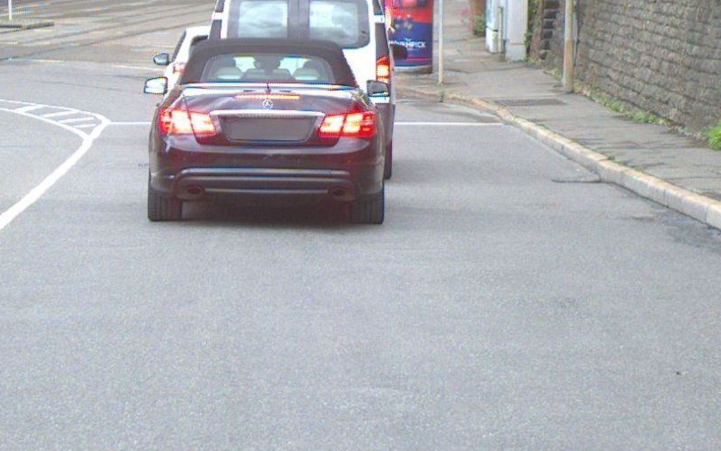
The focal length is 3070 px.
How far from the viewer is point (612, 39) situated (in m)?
49.7

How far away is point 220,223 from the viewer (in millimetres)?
23110

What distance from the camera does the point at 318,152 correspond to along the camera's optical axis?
22493mm

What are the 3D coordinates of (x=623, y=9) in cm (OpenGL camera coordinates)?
(418, 341, -4896)

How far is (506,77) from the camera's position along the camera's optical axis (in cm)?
5459

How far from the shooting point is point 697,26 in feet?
131

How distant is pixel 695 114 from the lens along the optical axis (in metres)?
38.4

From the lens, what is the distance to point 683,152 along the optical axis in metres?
33.7

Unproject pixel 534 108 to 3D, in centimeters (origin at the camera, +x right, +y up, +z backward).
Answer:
(262, 177, -4641)

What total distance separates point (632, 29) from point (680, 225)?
2268 centimetres

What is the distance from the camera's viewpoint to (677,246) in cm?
2242

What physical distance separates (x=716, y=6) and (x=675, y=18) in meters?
3.94

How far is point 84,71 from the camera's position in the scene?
57.6m

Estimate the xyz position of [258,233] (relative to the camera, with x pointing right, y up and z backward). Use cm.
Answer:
(-74, -6, -2229)
